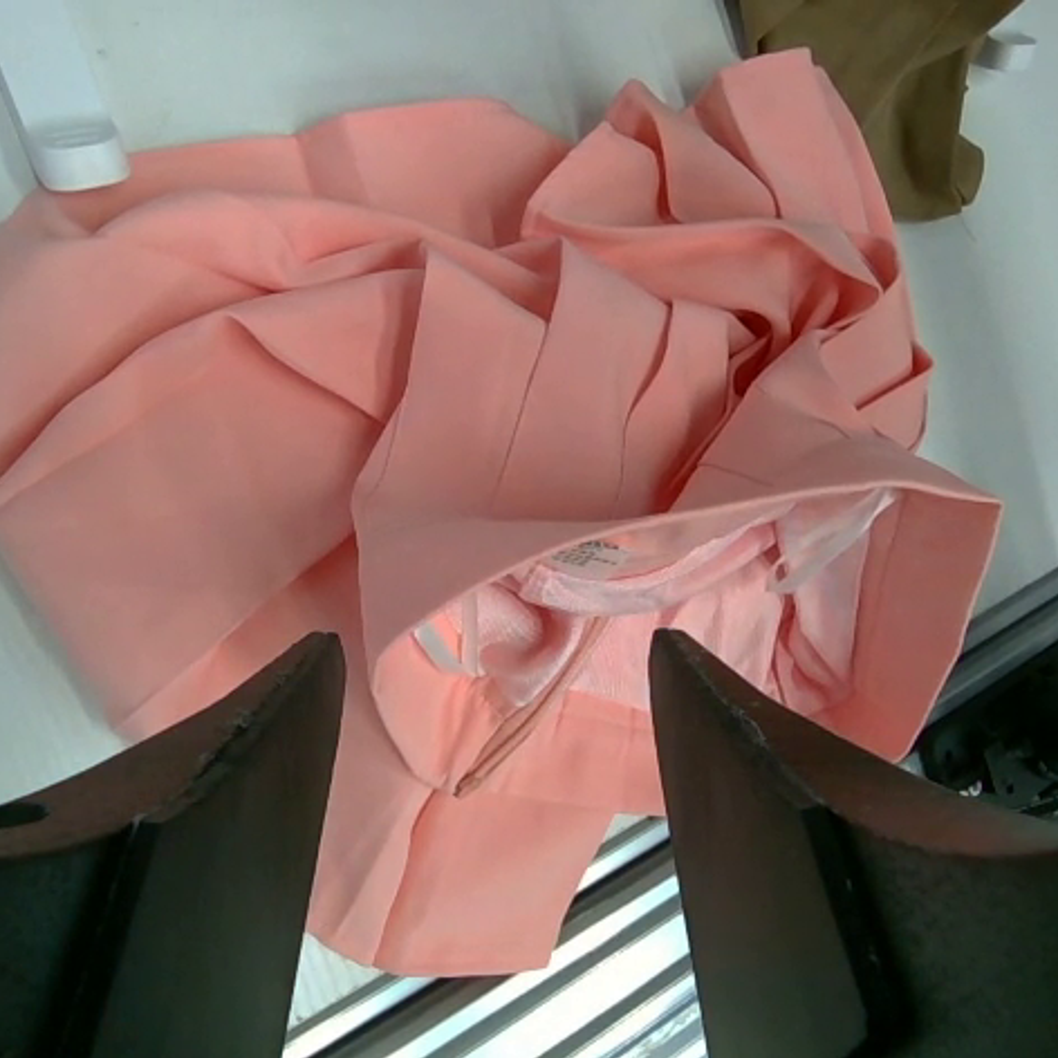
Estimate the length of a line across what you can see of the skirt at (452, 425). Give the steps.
Actual size ~ 30.9 cm
Edge pixels: (339, 118), (603, 835)
Size in the image = sqrt((603 - 339)**2 + (835 - 118)**2) = 764 px
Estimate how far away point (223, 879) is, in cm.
8.5
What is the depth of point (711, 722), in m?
0.10
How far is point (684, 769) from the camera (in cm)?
12.0
